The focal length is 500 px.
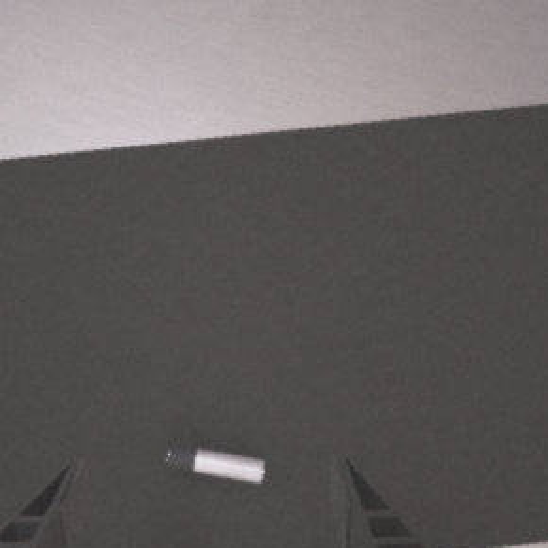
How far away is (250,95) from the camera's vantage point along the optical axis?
30.6 cm

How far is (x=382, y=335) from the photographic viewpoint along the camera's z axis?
259 mm

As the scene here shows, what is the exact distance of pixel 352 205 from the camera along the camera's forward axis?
0.283 metres

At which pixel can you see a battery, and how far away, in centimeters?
[216,463], 22.1 centimeters

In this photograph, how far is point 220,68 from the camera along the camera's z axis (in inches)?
12.24

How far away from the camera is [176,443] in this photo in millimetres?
232

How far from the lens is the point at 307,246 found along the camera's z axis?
0.273m

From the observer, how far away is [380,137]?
0.300 metres

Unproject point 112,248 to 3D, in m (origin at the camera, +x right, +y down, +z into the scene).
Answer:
(-0.088, -0.013, 0.265)

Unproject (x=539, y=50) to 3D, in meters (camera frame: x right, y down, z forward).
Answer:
(0.157, -0.132, 0.329)

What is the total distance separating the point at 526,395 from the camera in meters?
0.254
